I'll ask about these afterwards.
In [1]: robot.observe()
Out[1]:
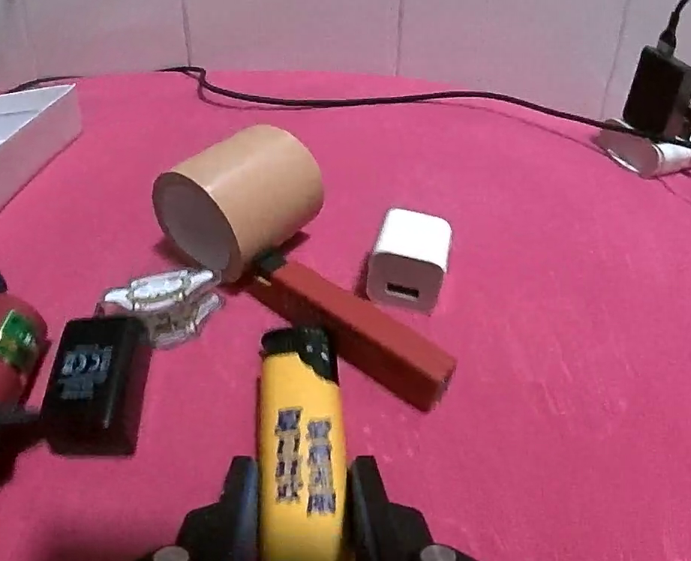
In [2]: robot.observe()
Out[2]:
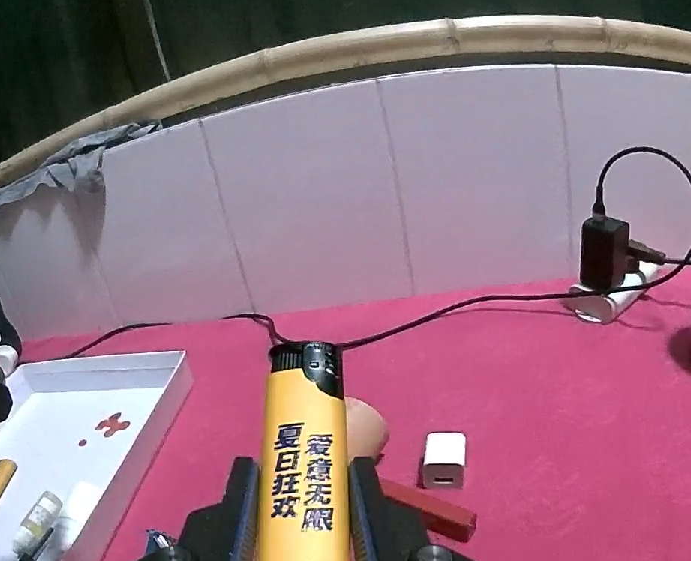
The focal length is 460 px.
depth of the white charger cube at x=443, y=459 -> 26.9 centimetres
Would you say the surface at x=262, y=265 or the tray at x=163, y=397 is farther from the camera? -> The surface at x=262, y=265
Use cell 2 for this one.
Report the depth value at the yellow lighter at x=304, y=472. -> 10.9 centimetres
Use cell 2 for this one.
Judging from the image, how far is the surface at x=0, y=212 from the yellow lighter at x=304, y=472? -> 67.1 centimetres
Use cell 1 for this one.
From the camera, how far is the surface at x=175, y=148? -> 27.1 centimetres
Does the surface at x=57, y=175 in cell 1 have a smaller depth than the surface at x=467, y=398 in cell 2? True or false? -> True
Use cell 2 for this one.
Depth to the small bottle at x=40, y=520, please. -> 26.5 centimetres
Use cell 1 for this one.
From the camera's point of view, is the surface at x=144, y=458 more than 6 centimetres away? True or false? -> True
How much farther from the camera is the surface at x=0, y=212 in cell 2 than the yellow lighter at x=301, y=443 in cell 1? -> 42.2 centimetres
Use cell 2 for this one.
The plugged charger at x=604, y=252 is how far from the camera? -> 39.2 centimetres
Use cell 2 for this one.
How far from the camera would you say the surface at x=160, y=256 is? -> 54.9 centimetres
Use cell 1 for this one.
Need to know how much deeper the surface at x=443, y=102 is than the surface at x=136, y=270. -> 16.2 centimetres
